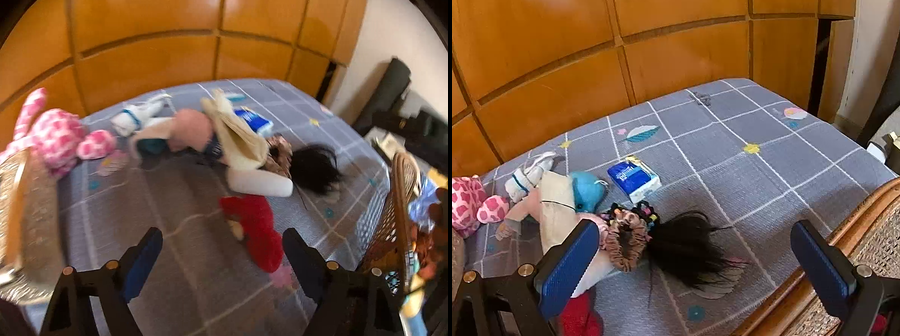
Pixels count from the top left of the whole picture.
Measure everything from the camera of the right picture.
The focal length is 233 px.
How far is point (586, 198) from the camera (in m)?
0.284
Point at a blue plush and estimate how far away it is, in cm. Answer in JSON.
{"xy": [588, 190], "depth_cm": 28.6}
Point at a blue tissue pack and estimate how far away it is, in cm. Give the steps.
Position in the image: (633, 177)
Edges: (620, 189), (647, 166)
Size in pixels = sqrt((647 - 620)^2 + (189 - 166)^2) = 35 px
Actual size ≈ 5.3 cm
Depth = focal length * actual size / size in pixels = 233 * 5.3 / 35 = 35.3 cm
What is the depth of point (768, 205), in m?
0.300
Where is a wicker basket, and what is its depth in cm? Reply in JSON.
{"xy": [885, 235], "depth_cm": 15.2}
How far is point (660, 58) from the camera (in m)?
0.542
